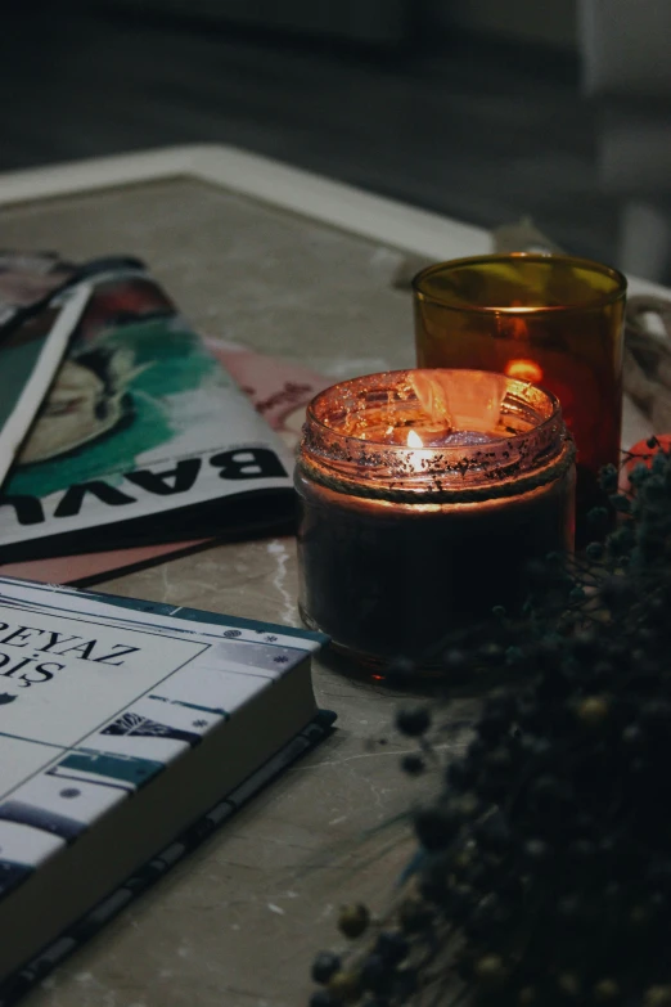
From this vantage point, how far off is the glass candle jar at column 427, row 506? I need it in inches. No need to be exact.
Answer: Approximately 23 inches.
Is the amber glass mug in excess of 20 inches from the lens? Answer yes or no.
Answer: Yes.
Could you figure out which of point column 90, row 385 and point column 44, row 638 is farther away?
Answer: Point column 90, row 385.
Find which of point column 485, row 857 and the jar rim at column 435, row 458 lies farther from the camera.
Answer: The jar rim at column 435, row 458.
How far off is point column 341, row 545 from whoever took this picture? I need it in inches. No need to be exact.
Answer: Approximately 24 inches.
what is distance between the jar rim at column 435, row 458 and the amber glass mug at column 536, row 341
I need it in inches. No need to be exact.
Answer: Approximately 4 inches.
